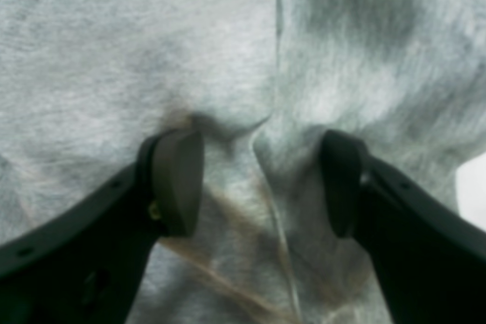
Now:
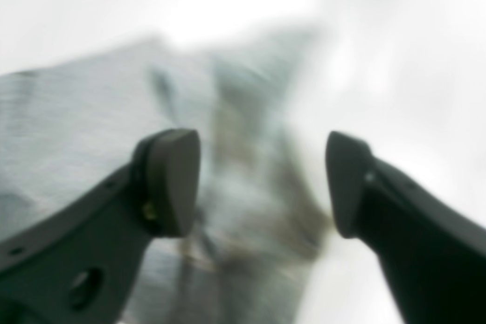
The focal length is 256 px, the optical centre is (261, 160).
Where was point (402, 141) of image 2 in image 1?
out of view
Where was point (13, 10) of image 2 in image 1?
out of view
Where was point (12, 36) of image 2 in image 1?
out of view
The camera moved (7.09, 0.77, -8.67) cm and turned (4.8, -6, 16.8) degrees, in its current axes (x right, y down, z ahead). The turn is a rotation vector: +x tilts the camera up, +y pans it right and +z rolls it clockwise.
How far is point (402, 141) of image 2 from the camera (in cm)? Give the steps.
Match in image 1: out of view, so can't triangulate
Estimated depth ~ 16.0 cm
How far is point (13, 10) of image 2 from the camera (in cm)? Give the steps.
Match in image 1: out of view, so can't triangulate
Estimated depth ~ 22.8 cm
